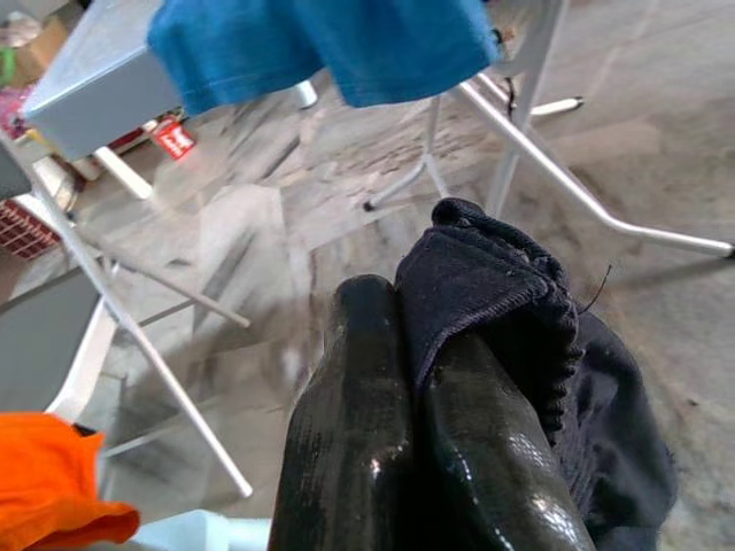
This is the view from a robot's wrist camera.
[request] Is the spot at 550,222 more in the foreground than the spot at 74,483? True or false?
[reply] false
[request] Which of the spot at 674,378 or the spot at 507,282 is the shorter distance from the camera? Answer in a sentence.
[reply] That would be the spot at 507,282.
[request] How far does the spot at 658,142 lie from the point of view of this shot? Tell me briefly.
[reply] About 39.9 inches from the camera.
